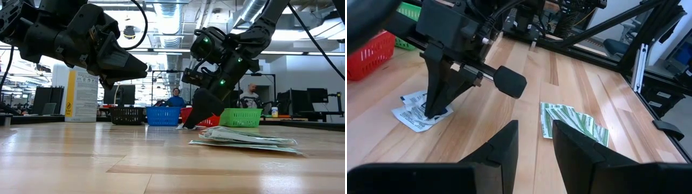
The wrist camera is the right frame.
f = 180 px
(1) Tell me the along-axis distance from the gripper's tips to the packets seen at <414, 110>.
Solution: Roughly 11.5 centimetres ahead of the tips.
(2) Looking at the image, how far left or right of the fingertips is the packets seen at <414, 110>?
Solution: It's 15.2 centimetres left.
